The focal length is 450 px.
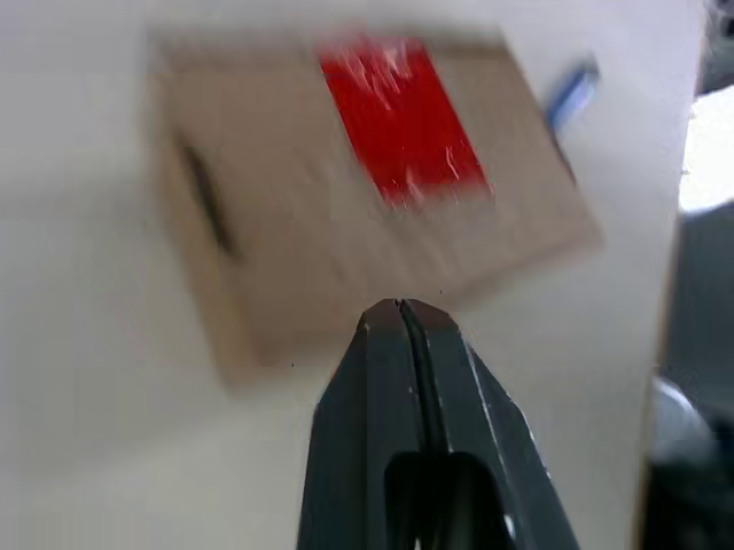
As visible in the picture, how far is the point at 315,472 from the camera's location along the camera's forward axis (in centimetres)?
5.9

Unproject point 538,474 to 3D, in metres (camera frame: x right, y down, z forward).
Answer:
(0.022, 0.025, 0.057)

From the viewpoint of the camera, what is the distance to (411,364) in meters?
0.069

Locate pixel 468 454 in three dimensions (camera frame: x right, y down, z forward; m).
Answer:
(0.013, 0.023, 0.058)

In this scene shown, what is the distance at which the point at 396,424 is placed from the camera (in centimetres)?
6.1

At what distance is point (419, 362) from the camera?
0.070 meters

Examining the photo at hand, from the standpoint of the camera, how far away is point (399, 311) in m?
0.083

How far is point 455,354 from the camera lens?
0.233 feet

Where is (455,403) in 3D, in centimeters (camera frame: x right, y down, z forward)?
(1.3, 1.8, 6.3)

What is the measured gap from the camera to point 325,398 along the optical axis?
0.228 ft

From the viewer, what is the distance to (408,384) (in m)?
0.066

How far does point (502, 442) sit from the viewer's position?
0.197ft
